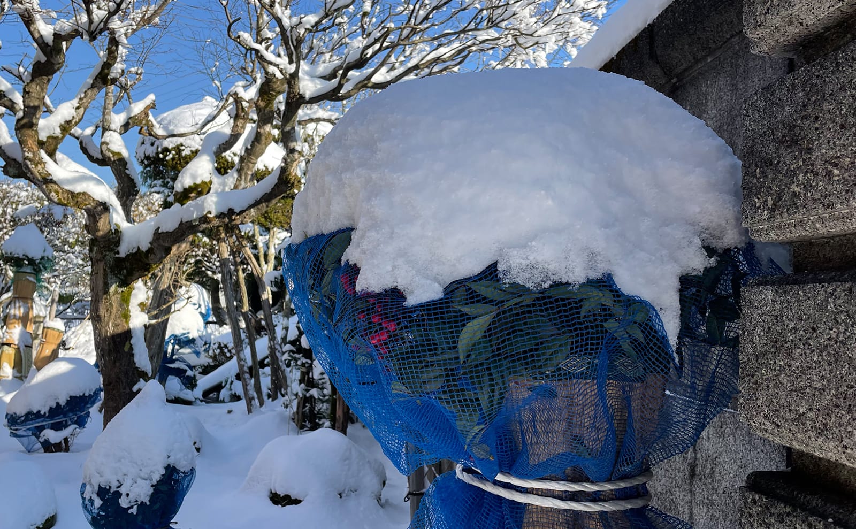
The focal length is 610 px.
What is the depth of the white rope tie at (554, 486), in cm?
105.9
